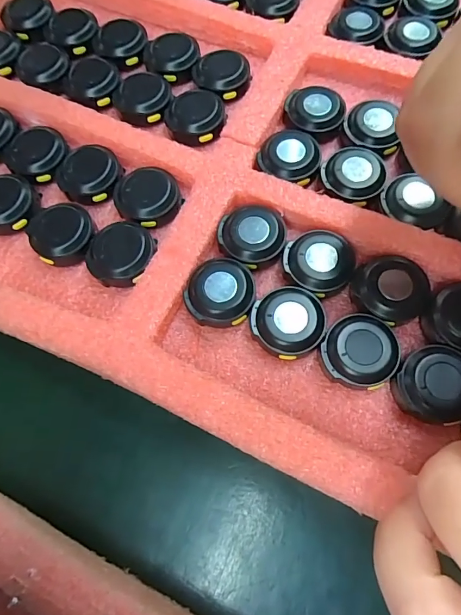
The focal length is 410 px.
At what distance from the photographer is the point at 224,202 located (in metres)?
0.191

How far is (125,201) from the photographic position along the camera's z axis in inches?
7.55

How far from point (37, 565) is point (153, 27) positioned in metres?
0.278

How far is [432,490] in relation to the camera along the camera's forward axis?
0.332ft

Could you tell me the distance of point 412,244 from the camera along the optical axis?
0.178 metres

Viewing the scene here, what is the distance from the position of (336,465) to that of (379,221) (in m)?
0.105

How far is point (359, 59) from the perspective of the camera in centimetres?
21.7

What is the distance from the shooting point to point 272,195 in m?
0.191

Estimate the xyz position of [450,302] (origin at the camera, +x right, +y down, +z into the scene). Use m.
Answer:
(0.092, -0.002, 0.174)

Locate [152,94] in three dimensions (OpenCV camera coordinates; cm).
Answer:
(-4.1, -11.1, 21.5)

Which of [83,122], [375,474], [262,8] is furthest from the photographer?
[262,8]

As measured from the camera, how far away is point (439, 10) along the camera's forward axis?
0.748 feet

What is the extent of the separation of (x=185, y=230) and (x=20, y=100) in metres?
0.120

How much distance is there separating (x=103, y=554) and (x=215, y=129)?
197 millimetres

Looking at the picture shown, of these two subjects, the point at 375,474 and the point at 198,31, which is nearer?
the point at 375,474

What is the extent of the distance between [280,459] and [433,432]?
6.4 centimetres

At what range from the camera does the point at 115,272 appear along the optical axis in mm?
182

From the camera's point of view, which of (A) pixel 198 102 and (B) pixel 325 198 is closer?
(B) pixel 325 198

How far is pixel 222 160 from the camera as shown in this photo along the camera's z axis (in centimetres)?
19.9

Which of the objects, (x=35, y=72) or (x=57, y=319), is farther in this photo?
(x=35, y=72)

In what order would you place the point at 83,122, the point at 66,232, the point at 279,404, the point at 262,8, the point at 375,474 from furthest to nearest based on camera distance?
1. the point at 262,8
2. the point at 83,122
3. the point at 66,232
4. the point at 279,404
5. the point at 375,474

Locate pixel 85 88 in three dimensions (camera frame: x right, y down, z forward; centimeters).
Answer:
(-7.7, -11.6, 22.0)

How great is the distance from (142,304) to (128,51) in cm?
15.2
